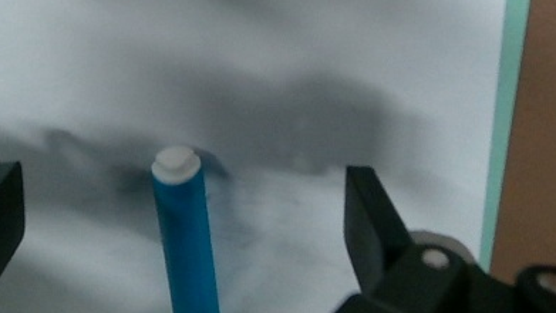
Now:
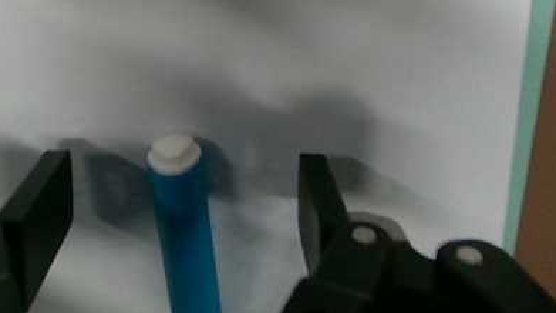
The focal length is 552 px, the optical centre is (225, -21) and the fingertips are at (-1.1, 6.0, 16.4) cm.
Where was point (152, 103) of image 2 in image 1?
[156, 92]
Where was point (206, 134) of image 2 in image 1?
[207, 125]
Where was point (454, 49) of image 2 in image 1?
[436, 40]
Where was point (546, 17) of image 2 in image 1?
[522, 10]
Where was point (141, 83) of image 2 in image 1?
[145, 76]
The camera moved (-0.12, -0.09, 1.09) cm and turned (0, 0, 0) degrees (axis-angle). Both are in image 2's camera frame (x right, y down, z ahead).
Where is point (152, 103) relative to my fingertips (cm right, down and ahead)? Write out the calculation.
Match in image 1: (156, 92)
Lens distortion: small, but the parallax is too slight for a reliable depth
Estimated depth ≈ 15.9 cm
Right of the camera = (x - centre x) · depth / focal length = (152 - 225) · 15.9 / 552 = -2.1 cm
Down from the camera = (y - centre y) · depth / focal length = (103 - (-21)) · 15.9 / 552 = 3.6 cm
From the fingertips = (right, down, depth) - fingertips = (-2.1, 3.6, 15.9) - (-1.1, 6.0, 16.4) = (-1.0, -2.4, -0.5) cm
Would the fingertips close on that exact spot? no
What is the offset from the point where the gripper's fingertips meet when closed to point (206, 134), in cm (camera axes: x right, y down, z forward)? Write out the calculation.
Match in image 1: (207, 125)
Lens distortion: small
With the camera's turn undone = (207, 125) rotated by (0, 0, 0) degrees = (207, 125)
Disparity in y = 125 - 134 = -9 px, too small to triangulate
Estimated depth ≈ 16.1 cm
Right of the camera = (x - centre x) · depth / focal length = (206 - 225) · 16.1 / 552 = -0.6 cm
Down from the camera = (y - centre y) · depth / focal length = (134 - (-21)) · 16.1 / 552 = 4.5 cm
From the fingertips = (right, down, depth) - fingertips = (-0.6, 4.5, 16.1) - (-1.1, 6.0, 16.4) = (0.5, -1.5, -0.3) cm
Would the fingertips close on that exact spot? maybe
